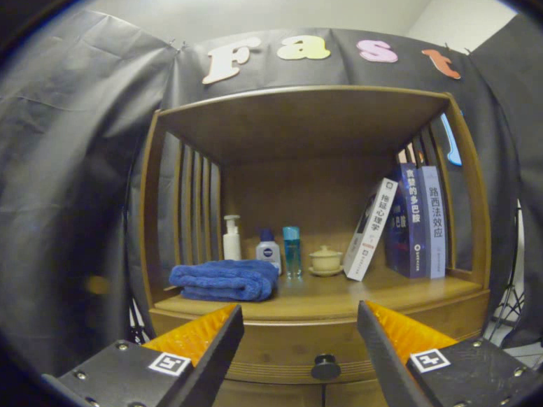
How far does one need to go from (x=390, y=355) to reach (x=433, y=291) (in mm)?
302

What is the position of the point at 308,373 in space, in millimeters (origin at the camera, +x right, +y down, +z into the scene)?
(42, 271, 231)

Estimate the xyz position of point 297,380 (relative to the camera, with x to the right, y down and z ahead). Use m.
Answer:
(0.024, 0.287, 0.231)

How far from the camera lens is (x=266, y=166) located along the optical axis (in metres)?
0.678

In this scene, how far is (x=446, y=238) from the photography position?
33.9 centimetres

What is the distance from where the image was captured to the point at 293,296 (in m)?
0.365

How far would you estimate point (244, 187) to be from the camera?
679mm

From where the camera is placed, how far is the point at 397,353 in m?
0.065

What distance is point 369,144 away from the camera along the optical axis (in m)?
0.545

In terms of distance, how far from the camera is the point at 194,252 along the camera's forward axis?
0.492 meters

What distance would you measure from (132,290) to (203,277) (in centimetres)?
55.2

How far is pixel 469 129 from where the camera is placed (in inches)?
25.06

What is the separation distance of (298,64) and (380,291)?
1.017 m

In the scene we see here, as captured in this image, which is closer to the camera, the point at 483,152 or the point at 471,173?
the point at 471,173

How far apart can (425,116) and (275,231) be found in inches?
20.08

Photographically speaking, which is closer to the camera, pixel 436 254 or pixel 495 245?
pixel 436 254

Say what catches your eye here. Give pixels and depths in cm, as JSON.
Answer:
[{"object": "countertop", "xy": [332, 292], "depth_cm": 36.6}, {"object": "small white bottle", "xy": [268, 250], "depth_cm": 56.3}, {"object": "lidded cup", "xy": [326, 260], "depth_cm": 49.7}, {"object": "white pump bottle", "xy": [231, 239], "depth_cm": 57.0}, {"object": "folded blue towel", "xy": [225, 280], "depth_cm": 34.6}]

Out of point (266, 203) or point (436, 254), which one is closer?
point (436, 254)
